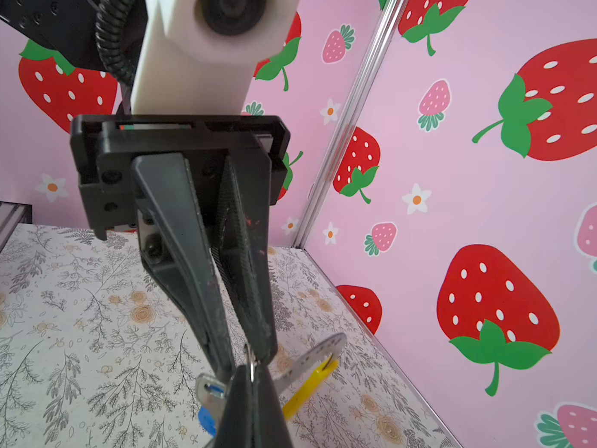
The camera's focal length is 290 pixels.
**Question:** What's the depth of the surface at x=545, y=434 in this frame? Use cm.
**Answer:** 47.3 cm

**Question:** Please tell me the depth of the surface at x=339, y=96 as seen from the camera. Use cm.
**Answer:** 80.1 cm

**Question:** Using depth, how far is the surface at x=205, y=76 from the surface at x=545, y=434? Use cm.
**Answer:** 62.0 cm

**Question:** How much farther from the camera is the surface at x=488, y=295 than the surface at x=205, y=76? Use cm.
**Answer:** 44.0 cm

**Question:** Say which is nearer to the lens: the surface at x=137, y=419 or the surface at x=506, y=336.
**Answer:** the surface at x=137, y=419

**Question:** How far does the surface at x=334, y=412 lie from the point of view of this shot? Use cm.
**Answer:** 46.8 cm

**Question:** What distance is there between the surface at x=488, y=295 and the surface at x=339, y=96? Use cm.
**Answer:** 54.7 cm

